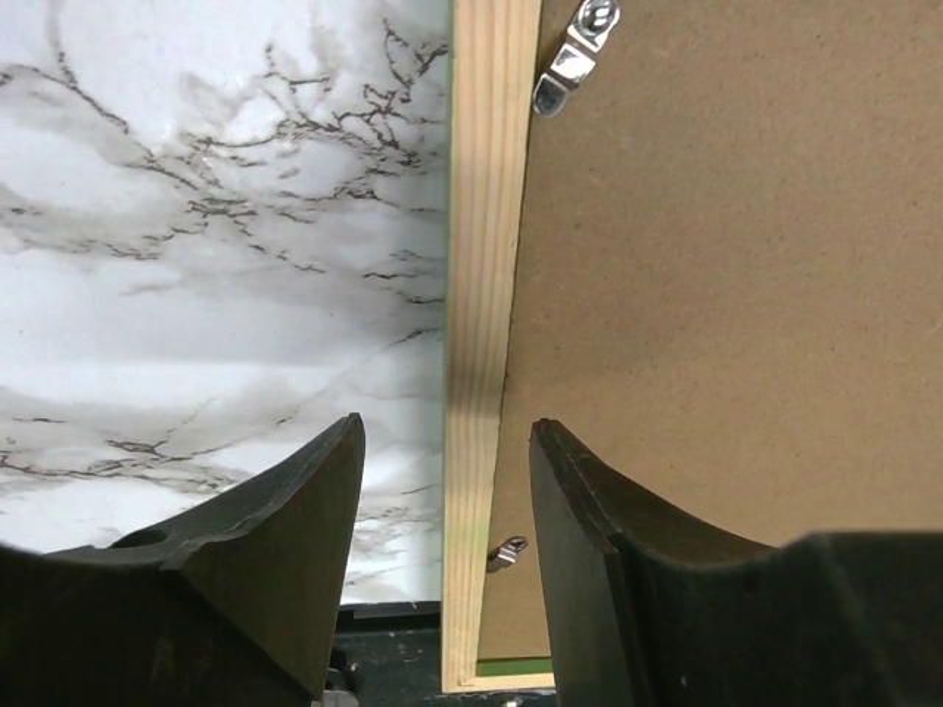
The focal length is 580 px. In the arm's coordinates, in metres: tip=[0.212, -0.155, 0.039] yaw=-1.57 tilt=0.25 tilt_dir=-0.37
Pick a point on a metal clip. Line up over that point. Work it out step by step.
Metal clip: at (557, 87)
Where the gripper would land: (448, 402)
Offset right in the picture: about 0.026 m
Offset up in the picture: about 0.078 m
Picture right, in the arm's axes = (cos(yaw), sin(yaw)) = (cos(-1.57), sin(-1.57)) = (0.001, -1.000)
Picture up, in the arm's axes = (-sin(yaw), cos(yaw)) = (1.000, 0.001)
Move = offset right * picture right + offset up * picture up = 0.026 * (0.001, -1.000) + 0.078 * (1.000, 0.001) = (0.078, -0.026) m
New position = tip + move = (0.212, -0.155) + (0.078, -0.026) = (0.290, -0.181) m
Length of the move = sqrt(0.078^2 + (-0.026)^2) = 0.082 m
Lined up before the move (within 0.02 m)? 0.082 >= 0.02, so no
